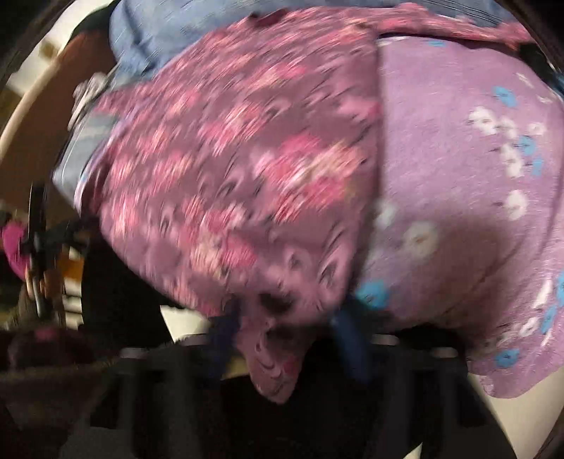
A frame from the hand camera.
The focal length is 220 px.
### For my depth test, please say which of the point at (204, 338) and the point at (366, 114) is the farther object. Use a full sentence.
Of the point at (204, 338) and the point at (366, 114), the more distant from the viewpoint is the point at (366, 114).

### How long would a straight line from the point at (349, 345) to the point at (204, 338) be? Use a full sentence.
The point at (349, 345) and the point at (204, 338) are 6 centimeters apart.

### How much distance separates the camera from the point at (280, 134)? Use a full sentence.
The range from the camera to the point at (280, 134) is 14 centimeters.

